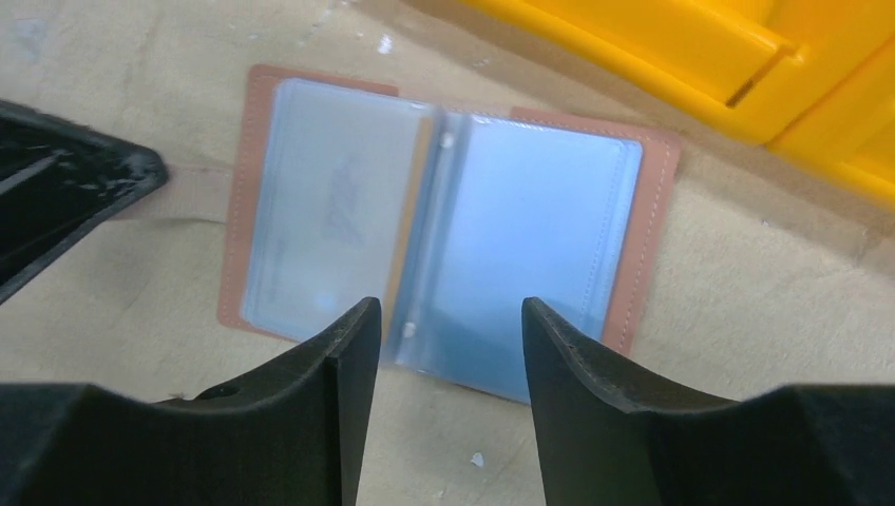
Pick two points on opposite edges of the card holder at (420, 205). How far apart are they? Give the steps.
Actual size ≈ 16.5 cm
Opposite edges: (230, 203), (648, 276)
Apparent size = √((648 − 230)² + (276 − 203)²) = 424 px
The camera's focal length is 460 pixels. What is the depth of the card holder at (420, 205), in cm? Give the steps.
Distance from the camera = focal length × actual size ÷ apparent size = 460 × 16.5 ÷ 424 = 17.9 cm
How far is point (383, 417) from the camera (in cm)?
18.5
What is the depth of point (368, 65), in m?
0.173
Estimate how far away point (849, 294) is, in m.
0.160
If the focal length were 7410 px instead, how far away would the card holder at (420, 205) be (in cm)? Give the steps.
Distance from the camera = focal length × actual size ÷ apparent size = 7410 × 16.5 ÷ 424 = 288.4 cm
